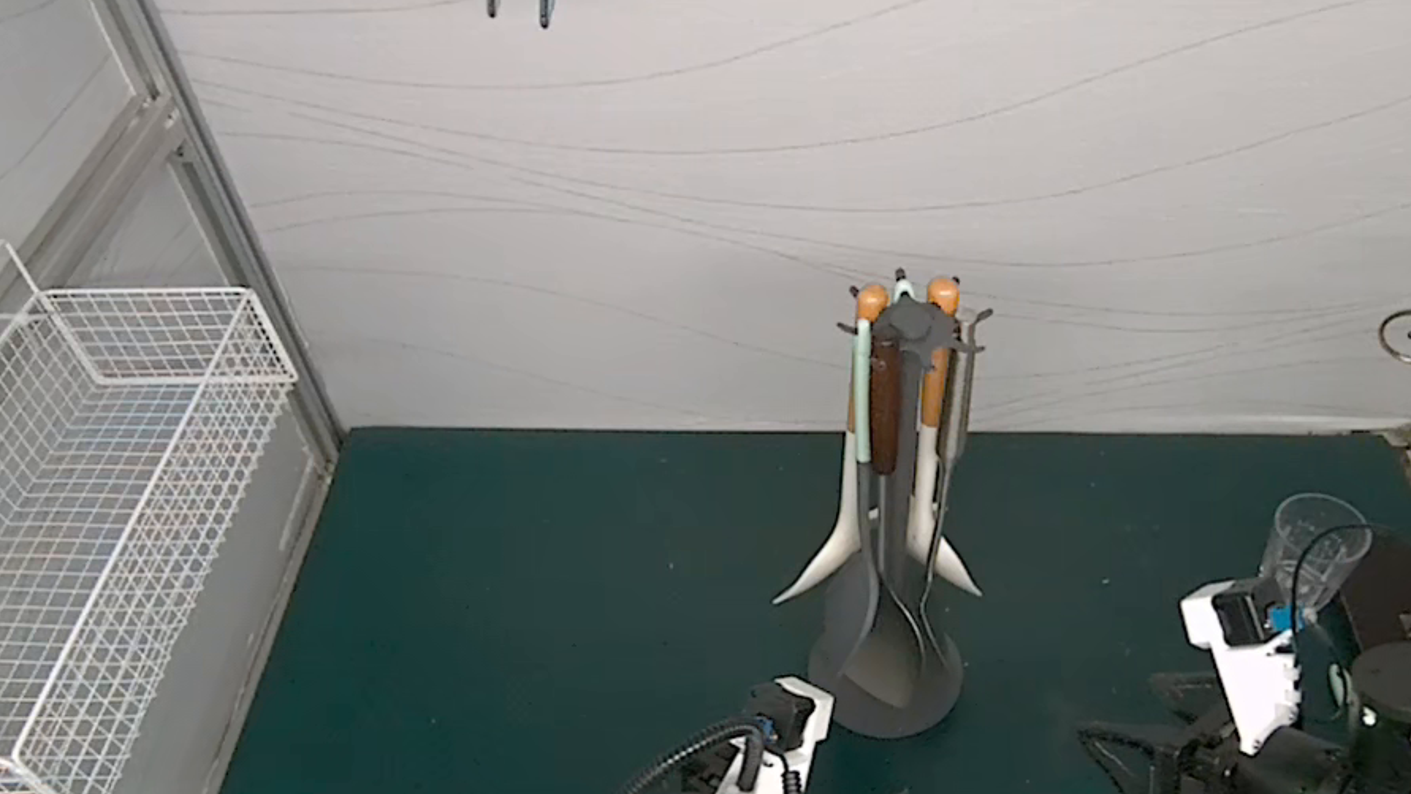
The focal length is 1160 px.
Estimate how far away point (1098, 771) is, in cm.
70.3
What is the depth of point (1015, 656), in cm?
106.2
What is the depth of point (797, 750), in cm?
63.6
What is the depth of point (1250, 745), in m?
0.64
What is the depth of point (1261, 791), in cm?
63.9
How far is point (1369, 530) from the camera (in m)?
1.04
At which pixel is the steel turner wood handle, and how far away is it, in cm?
(898, 330), 73.7 cm
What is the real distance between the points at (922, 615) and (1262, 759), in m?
0.37
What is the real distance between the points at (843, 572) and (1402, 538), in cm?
50.2
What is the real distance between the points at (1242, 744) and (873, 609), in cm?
32.4
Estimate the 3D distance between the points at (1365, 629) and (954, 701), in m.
0.39
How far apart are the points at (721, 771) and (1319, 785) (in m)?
0.34
